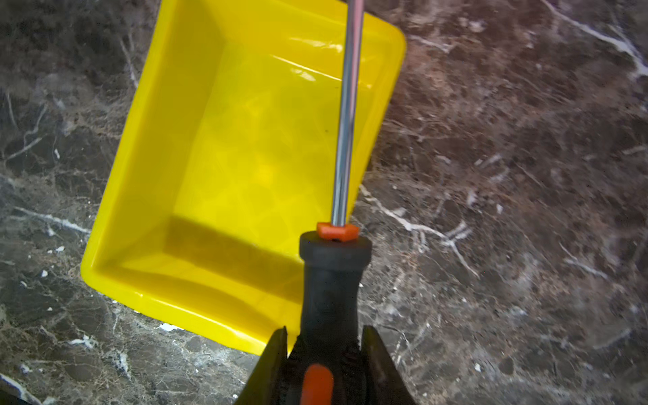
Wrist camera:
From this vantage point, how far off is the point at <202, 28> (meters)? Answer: 0.192 m
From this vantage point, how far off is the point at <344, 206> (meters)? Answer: 0.082 m
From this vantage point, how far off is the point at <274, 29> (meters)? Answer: 0.189 m
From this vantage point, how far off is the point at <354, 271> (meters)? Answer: 0.076 m
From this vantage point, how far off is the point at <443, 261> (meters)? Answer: 0.238 m
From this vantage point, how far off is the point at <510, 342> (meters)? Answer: 0.237 m
